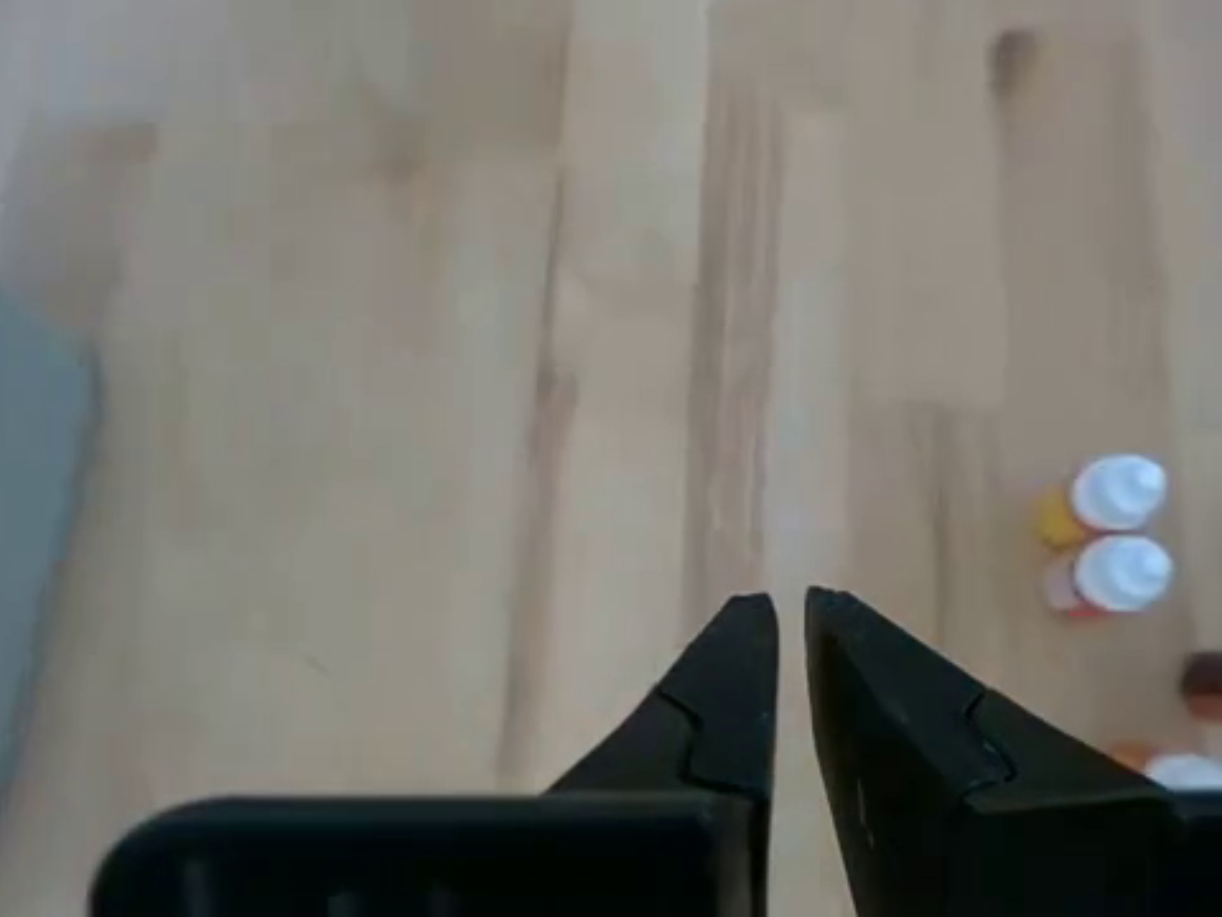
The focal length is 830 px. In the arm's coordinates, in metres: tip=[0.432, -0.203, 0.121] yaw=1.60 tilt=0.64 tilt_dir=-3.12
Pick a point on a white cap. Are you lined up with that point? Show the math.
White cap: pixel (1123, 564)
Where the gripper would land if lowered vertically: (740, 667)
Offset right in the picture ~ 0.087 m
Offset up in the picture ~ 0.019 m
Picture right, in the arm's axes = (cos(yaw), sin(yaw)) = (cos(1.60), sin(1.60)) = (-0.029, 1.000)
Picture up, in the arm's axes = (-sin(yaw), cos(yaw)) = (-1.000, -0.029)
Move = offset right * picture right + offset up * picture up = 0.087 * (-0.029, 1.000) + 0.019 * (-1.000, -0.029) = (-0.022, 0.086) m
Goal = tip + move = (0.432, -0.203) + (-0.022, 0.086) = (0.410, -0.117) m
Length of the move = sqrt((-0.022)**2 + 0.086**2) = 0.089 m
Lined up (within 0.02 m)? 0.089 >= 0.02, so no
